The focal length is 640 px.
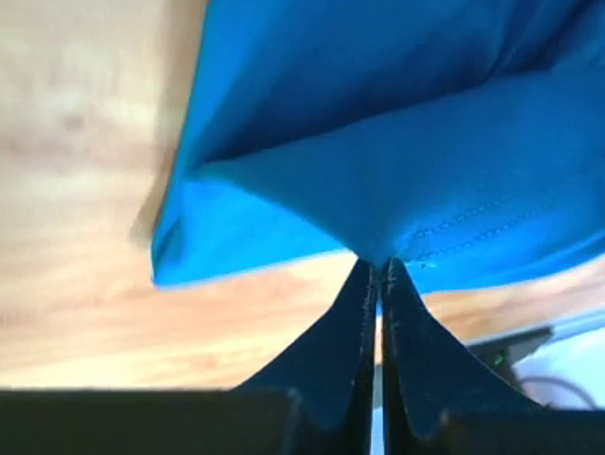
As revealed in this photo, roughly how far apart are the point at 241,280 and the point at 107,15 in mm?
177

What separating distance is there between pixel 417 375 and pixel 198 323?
27.6 centimetres

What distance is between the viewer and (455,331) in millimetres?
557

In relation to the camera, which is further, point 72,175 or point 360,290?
point 72,175

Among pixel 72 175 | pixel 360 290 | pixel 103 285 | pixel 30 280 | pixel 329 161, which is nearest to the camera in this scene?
pixel 360 290

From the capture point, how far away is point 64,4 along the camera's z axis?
0.160 meters

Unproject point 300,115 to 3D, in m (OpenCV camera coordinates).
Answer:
(0.000, -0.038, 0.213)

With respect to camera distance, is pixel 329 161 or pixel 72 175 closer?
pixel 329 161

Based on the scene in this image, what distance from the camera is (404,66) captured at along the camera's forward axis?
21.0 cm

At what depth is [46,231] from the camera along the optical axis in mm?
236

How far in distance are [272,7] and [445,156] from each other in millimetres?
63

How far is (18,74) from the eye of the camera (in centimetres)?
17.4

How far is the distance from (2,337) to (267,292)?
12.2 cm

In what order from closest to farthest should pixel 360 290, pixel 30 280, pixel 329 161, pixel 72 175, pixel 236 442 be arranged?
1. pixel 236 442
2. pixel 360 290
3. pixel 329 161
4. pixel 72 175
5. pixel 30 280

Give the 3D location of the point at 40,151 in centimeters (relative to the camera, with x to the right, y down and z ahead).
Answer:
(-7.8, -2.3, 20.1)

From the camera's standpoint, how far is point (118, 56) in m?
0.179

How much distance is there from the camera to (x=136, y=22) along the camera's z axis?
0.171 metres

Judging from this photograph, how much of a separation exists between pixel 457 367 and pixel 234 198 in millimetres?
155

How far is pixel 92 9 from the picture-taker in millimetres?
164

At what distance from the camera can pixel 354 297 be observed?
11.5cm

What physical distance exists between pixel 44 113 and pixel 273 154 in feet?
0.214

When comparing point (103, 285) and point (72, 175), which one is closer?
point (72, 175)

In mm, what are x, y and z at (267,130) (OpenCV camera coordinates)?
(-11, -32, 213)
